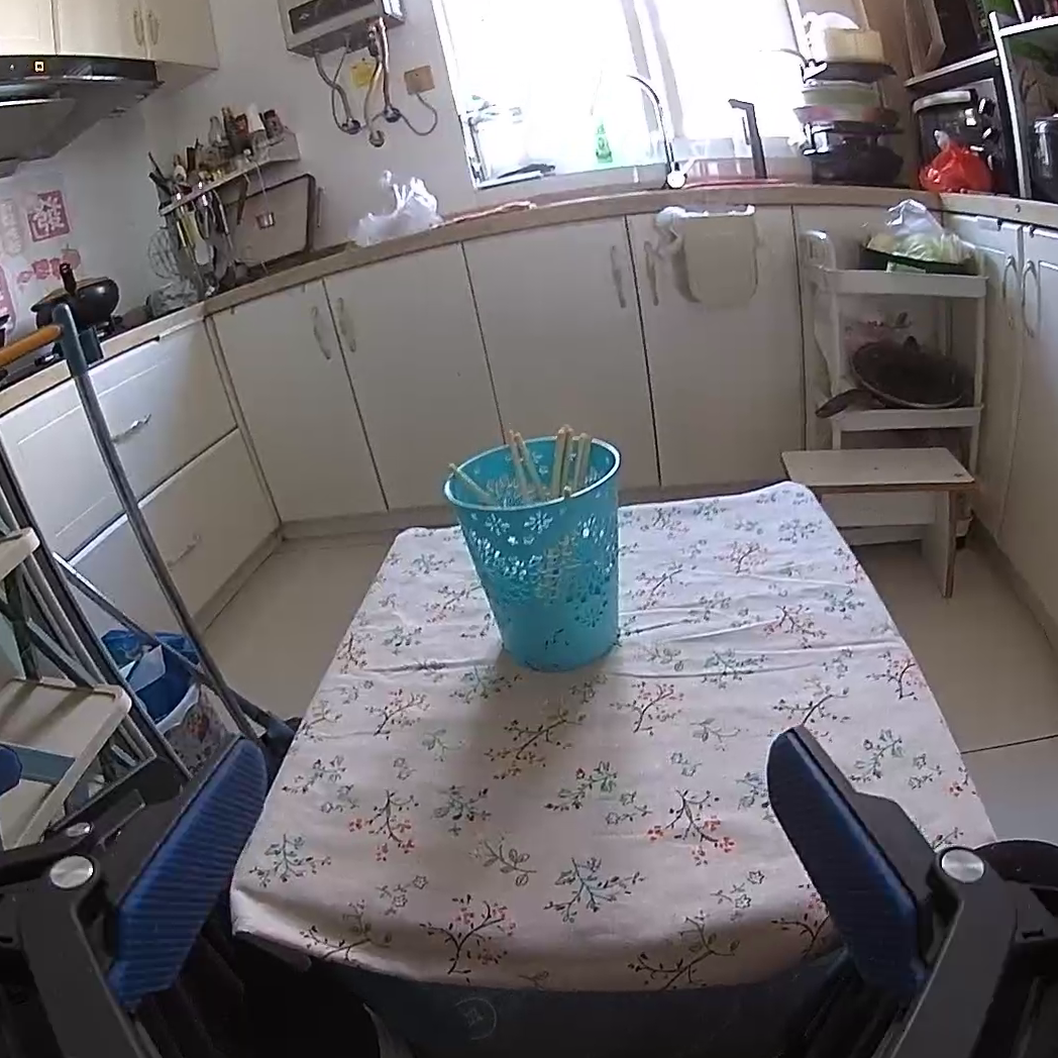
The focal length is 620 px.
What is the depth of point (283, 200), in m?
1.668
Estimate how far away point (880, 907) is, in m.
0.066
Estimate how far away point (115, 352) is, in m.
1.157
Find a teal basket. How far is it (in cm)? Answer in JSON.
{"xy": [543, 558], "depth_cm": 44.6}
